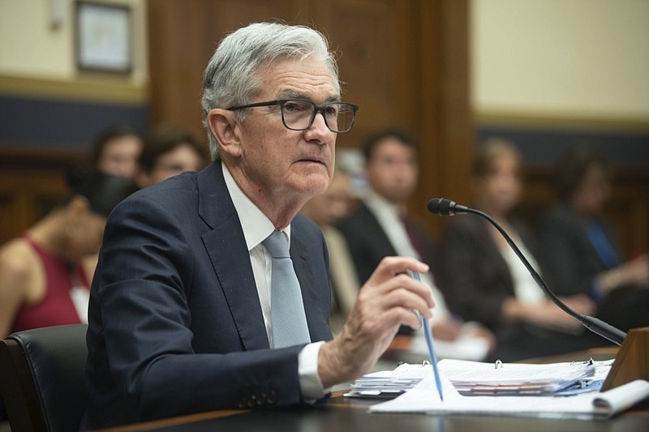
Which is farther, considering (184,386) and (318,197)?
(318,197)

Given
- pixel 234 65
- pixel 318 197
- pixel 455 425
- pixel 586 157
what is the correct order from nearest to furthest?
pixel 455 425 < pixel 234 65 < pixel 318 197 < pixel 586 157

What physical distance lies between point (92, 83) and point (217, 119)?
486 centimetres

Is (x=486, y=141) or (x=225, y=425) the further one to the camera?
(x=486, y=141)

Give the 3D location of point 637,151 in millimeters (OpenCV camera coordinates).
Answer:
(2211, -459, 12727)

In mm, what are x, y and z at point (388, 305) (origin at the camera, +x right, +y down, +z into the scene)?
(93, 128, 2590)

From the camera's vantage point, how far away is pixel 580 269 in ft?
33.9

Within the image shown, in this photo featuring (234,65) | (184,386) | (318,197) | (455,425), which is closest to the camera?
(455,425)

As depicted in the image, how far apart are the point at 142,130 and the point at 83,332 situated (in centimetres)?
531

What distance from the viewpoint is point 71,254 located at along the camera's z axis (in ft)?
21.6

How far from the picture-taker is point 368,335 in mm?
2600

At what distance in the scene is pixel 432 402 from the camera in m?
2.70

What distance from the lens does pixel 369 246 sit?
8531 mm

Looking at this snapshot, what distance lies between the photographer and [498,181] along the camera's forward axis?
31.4 feet

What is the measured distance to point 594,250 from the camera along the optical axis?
10.4 m

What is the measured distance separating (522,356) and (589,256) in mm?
2296

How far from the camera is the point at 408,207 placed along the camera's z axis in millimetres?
11141

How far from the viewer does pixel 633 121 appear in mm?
12680

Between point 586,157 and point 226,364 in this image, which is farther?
point 586,157

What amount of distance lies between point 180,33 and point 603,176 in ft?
9.91

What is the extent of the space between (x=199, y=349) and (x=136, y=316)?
0.34 m

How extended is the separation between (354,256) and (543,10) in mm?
4106

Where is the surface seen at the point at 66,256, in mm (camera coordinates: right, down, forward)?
(-945, 148, 6586)
